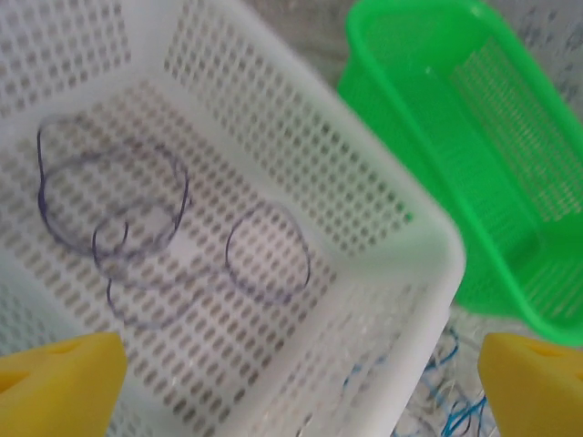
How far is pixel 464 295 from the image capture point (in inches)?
14.09

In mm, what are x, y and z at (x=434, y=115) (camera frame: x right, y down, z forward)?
(185, -138, 472)

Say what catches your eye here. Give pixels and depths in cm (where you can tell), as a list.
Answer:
- white basket [364, 182]: 28.0 cm
- green basket [437, 91]: 49.3 cm
- dark purple cable [137, 237]

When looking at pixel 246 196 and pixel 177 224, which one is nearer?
pixel 177 224

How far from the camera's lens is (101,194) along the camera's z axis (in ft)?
0.898

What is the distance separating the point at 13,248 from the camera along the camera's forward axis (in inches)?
9.34

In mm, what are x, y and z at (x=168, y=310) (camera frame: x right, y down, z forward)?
(-95, 68, 263)

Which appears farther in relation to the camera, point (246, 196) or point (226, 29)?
point (246, 196)

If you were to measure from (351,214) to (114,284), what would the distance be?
0.190 m

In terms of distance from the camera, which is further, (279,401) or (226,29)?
(226,29)

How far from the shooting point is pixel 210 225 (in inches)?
11.80

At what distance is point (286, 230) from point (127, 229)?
0.433ft

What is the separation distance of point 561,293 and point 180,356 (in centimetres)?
37.1

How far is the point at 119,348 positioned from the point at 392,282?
22.8 cm

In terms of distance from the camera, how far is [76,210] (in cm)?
26.2

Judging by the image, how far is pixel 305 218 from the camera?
1.080 ft

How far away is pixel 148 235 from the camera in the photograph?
0.277 m

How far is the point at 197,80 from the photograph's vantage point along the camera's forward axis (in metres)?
0.313
